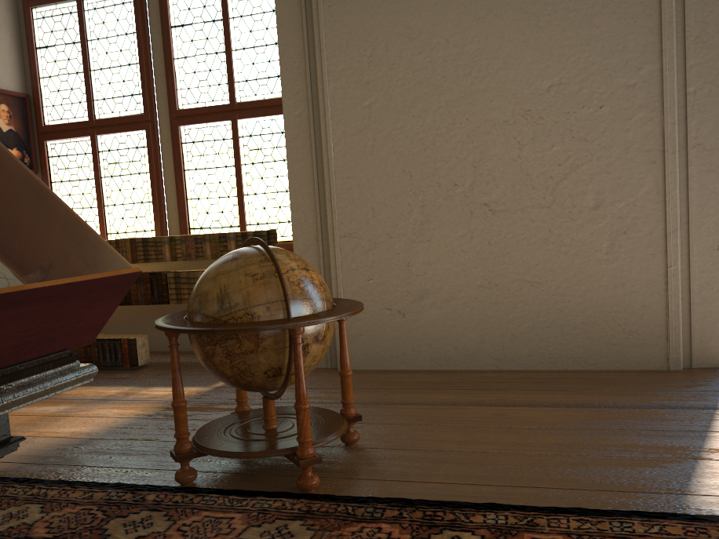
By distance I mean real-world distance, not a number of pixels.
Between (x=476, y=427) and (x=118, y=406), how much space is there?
3.22 meters

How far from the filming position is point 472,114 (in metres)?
6.39

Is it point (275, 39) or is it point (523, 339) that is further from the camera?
point (275, 39)

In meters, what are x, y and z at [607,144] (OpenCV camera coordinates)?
(2.17, -1.09, 6.07)

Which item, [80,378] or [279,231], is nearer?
[80,378]

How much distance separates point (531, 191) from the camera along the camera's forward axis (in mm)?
6296

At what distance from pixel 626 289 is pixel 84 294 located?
5.38 metres

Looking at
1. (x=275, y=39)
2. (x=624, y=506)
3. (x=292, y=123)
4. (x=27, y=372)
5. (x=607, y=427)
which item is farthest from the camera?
(x=275, y=39)

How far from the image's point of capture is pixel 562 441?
4461mm

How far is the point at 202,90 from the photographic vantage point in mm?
8236

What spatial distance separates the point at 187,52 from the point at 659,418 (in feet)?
21.2

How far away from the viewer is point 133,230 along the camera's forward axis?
8689 mm

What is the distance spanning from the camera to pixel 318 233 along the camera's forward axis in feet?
23.0

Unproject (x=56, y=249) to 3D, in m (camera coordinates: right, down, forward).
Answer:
(-0.73, -0.05, 1.69)

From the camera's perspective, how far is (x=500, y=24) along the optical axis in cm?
624

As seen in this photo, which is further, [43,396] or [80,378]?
[80,378]

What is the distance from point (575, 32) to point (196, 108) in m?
4.36

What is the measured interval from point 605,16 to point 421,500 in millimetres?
4499

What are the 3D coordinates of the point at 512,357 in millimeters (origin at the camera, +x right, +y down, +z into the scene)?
(1438, 824, 6482)

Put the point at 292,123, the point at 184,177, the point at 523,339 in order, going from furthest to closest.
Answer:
the point at 184,177
the point at 292,123
the point at 523,339

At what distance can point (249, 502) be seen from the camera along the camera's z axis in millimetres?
3753

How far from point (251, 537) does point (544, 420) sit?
243 cm

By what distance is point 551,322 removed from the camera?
6.35 meters
